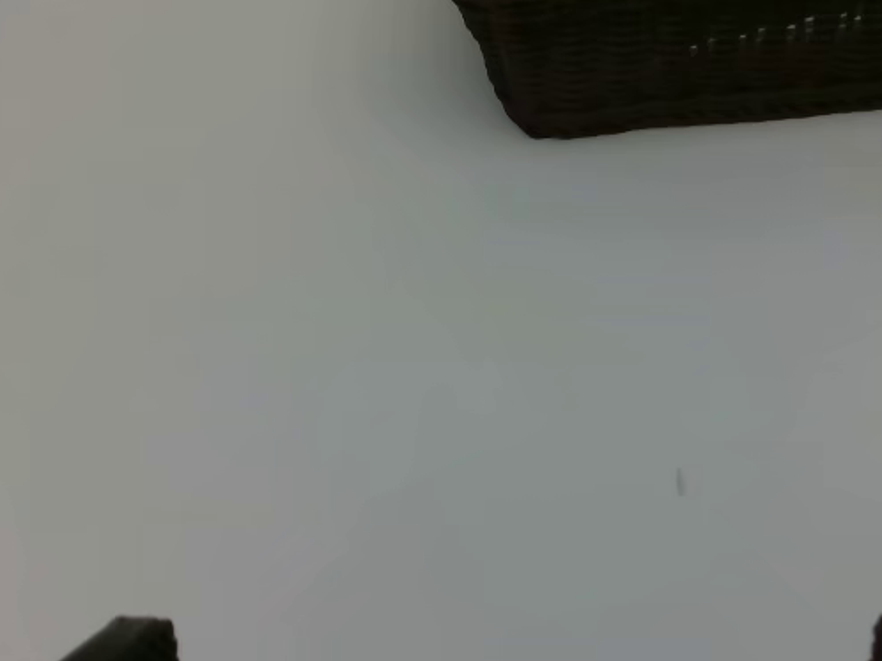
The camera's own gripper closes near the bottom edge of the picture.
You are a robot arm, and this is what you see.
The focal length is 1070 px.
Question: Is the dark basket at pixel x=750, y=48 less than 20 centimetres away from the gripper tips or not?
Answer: No.

